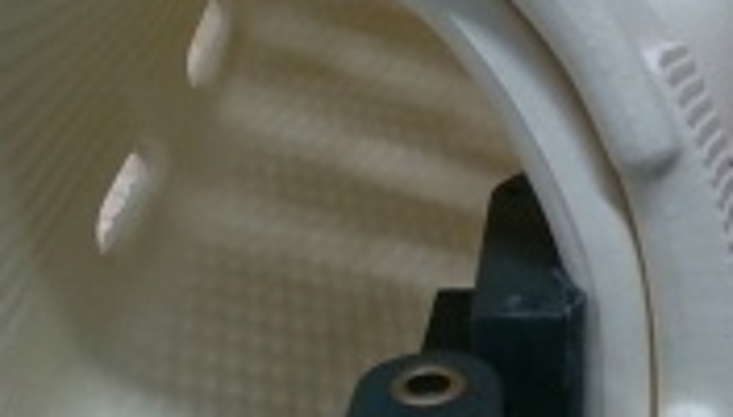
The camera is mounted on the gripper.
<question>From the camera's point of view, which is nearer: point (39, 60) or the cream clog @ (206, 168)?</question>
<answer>Point (39, 60)</answer>
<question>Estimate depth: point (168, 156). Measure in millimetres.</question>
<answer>Approximately 173mm</answer>
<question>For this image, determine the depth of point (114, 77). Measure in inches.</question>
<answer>Approximately 5.4in</answer>
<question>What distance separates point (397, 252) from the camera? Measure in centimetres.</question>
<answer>Approximately 17.1cm</answer>
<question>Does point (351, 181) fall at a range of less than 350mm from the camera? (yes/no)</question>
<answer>Yes</answer>
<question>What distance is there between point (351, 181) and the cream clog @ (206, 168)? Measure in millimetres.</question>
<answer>Approximately 27mm</answer>
